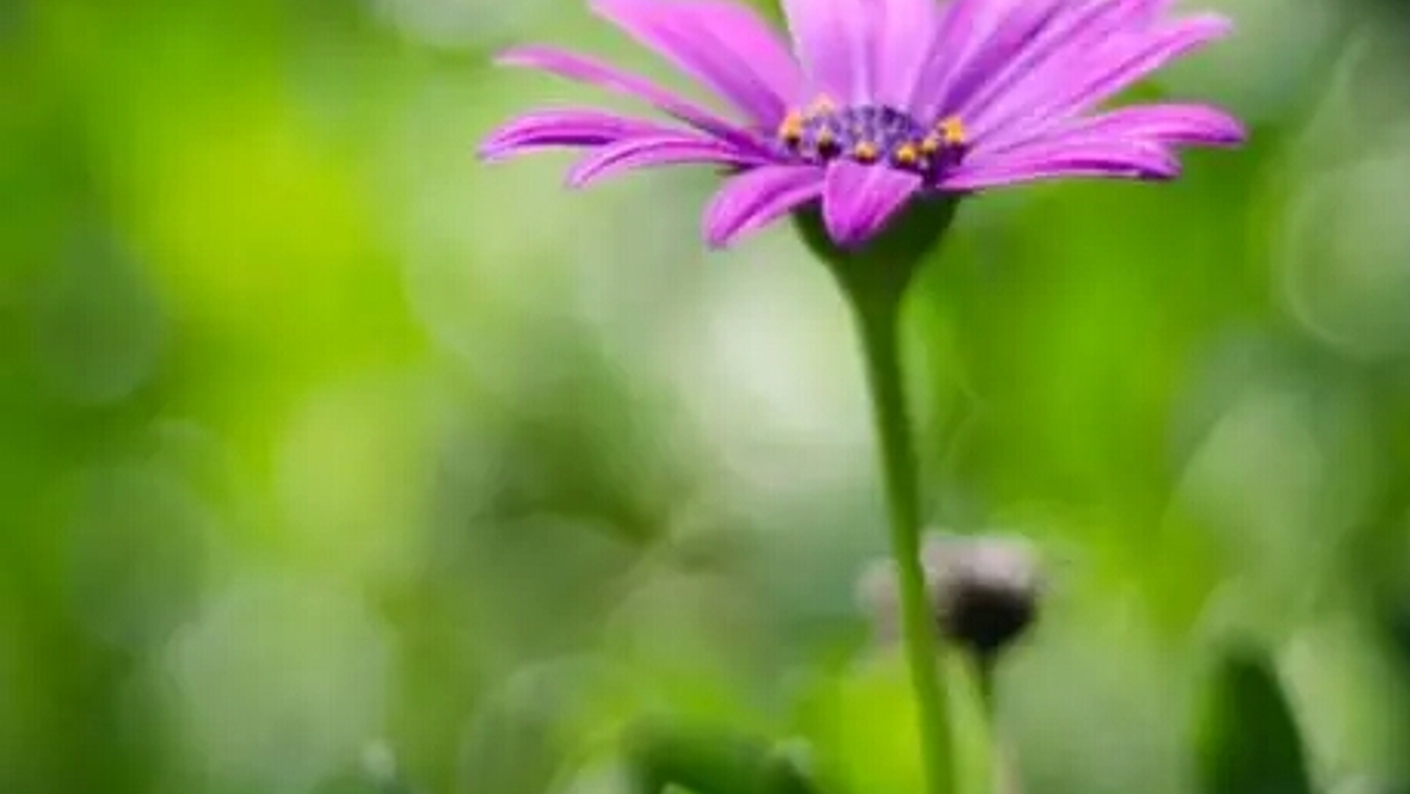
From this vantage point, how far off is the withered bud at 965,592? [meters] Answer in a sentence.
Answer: In this image, the depth of the withered bud at 965,592 is roughly 0.410m.
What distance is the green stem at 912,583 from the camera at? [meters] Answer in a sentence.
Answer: The green stem at 912,583 has a depth from the camera of 0.367m.
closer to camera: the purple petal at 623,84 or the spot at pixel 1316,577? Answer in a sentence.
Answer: Of the spot at pixel 1316,577 and the purple petal at 623,84, the one nearer the lens is the purple petal at 623,84.
